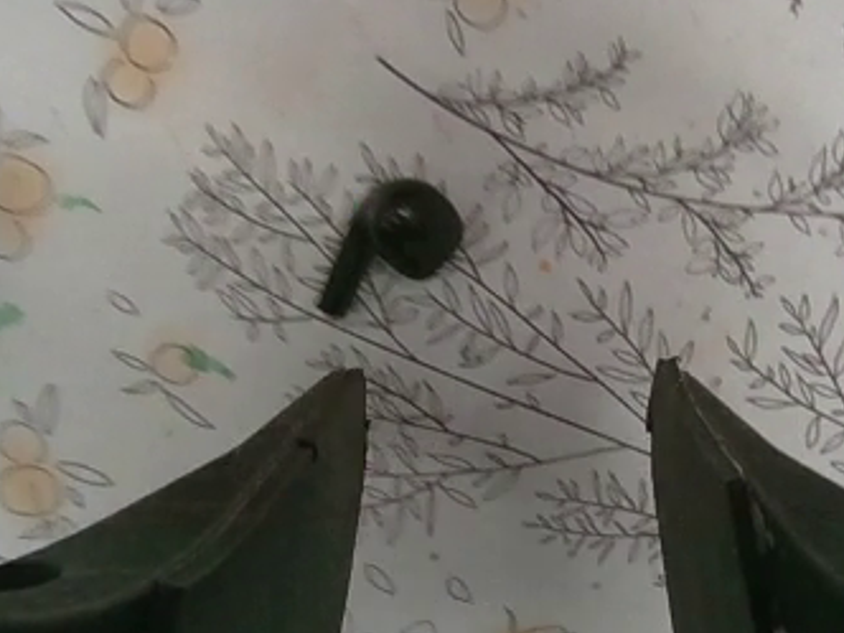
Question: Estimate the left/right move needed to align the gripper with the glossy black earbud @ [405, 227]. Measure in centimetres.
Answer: left 1.8

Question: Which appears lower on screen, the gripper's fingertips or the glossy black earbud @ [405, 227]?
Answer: the gripper's fingertips

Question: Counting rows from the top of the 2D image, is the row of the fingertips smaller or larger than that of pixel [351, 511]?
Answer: smaller

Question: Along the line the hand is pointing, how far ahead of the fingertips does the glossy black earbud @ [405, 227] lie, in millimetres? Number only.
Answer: 36

